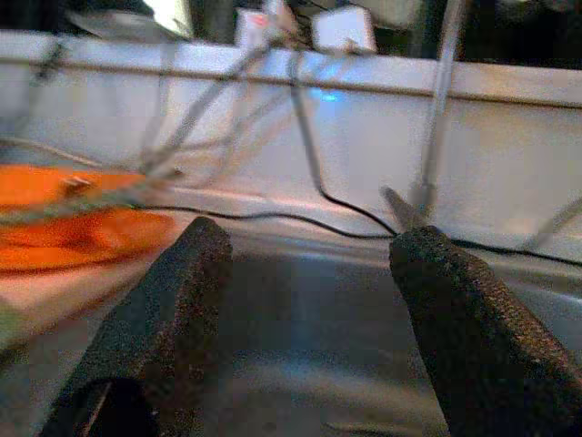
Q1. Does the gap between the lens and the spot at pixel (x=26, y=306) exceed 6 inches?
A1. yes

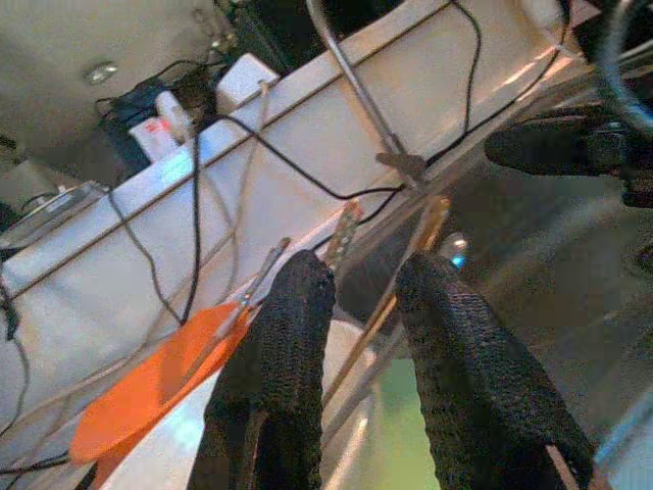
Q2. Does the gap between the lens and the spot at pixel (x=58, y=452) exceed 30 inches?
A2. no

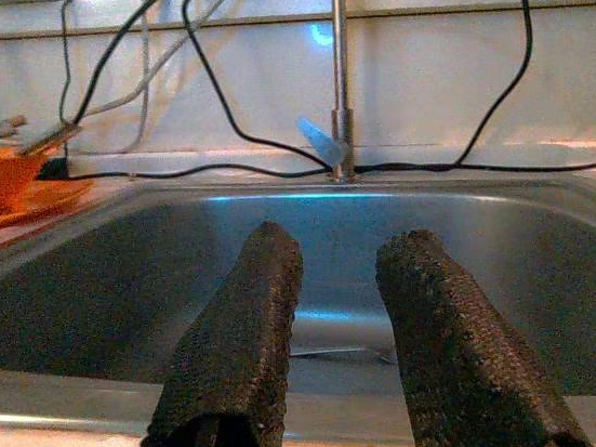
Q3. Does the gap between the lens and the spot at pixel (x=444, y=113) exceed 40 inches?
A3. no

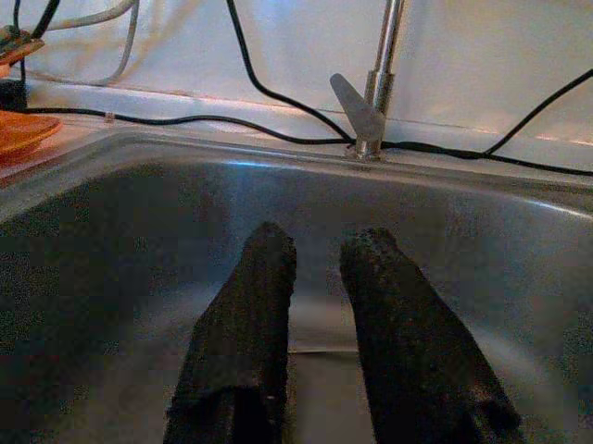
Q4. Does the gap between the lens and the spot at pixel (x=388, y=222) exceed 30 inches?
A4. no

